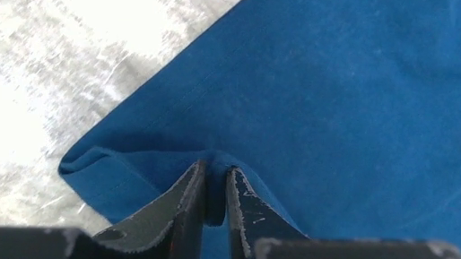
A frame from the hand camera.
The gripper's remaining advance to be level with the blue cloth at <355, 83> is 8.7 centimeters.
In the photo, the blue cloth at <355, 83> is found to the right of the gripper.
